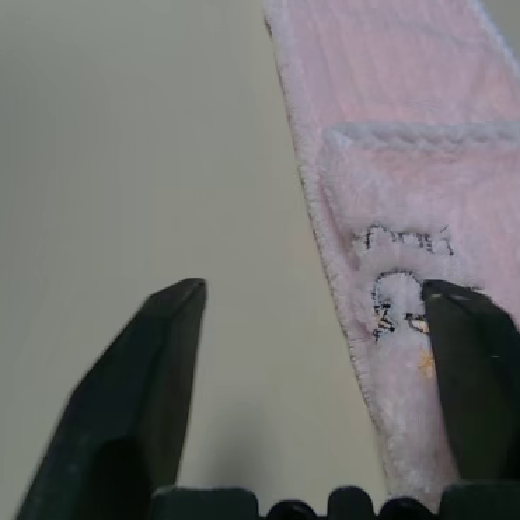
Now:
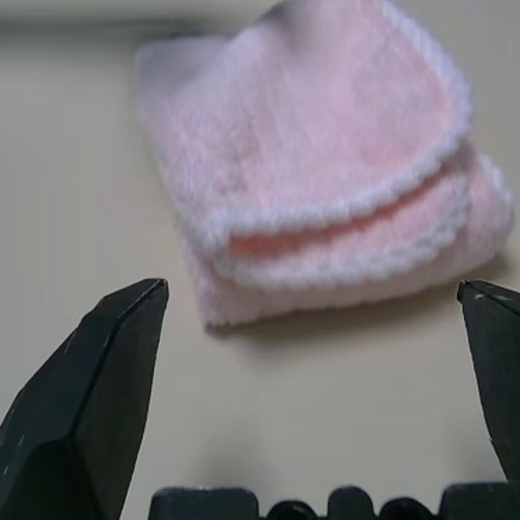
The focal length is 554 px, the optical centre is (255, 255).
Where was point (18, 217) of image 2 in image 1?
[113, 123]
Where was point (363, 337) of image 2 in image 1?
hidden
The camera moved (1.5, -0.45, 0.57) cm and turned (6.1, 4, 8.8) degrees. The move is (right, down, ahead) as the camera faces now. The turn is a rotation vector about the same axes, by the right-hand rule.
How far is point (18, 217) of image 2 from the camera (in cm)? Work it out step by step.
Same point in image 1: (113, 123)
Lens distortion: small
Corrected for the turn = (113, 123) rotated by (-6.1, -4, -8.8) degrees = (60, 208)
Disparity in x = 60 − 18 = 42 px
Pixels from centre = 60 − 255 = -195 px
Depth = (focal length × move right − pixels from centre × move ahead) / disparity = (554 × 1.5 − (-195) × 0.57) / 42 = (831 − (-111.15)) / 42 = 942.15 / 42 = 22.4 cm
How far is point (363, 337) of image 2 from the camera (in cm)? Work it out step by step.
Same point in image 1: hidden, so can't triangulate
Depth ≈ 19.3 cm
